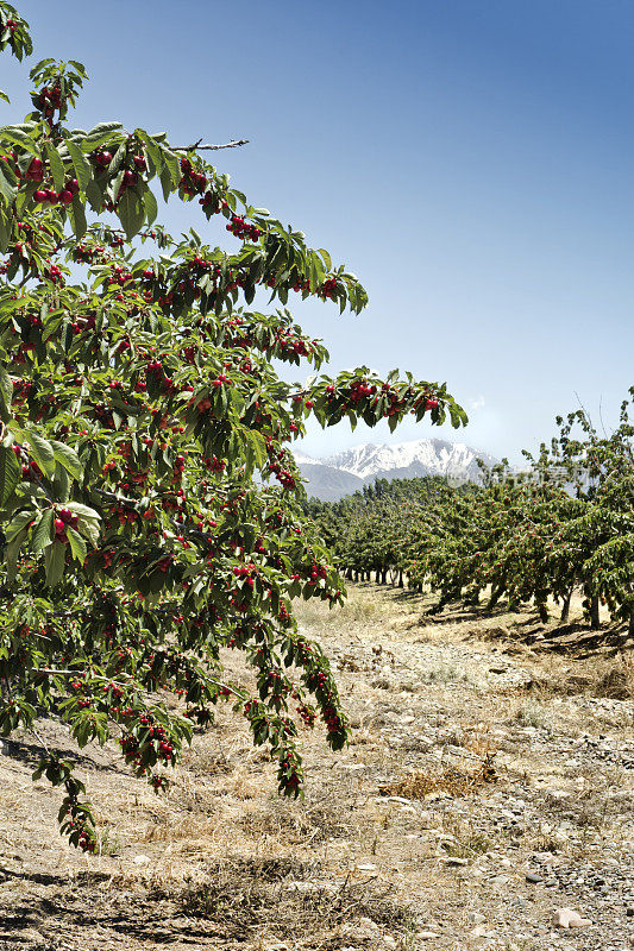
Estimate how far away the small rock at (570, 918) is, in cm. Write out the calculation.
Endpoints: (552, 921), (591, 921)
Real span ≈ 35.7 cm
Span in pixels = 591 - 552 = 39 px
Focal length ≈ 610 px
Depth = focal length · real span / span in pixels = 610 · 35.7 / 39 = 558.4 cm
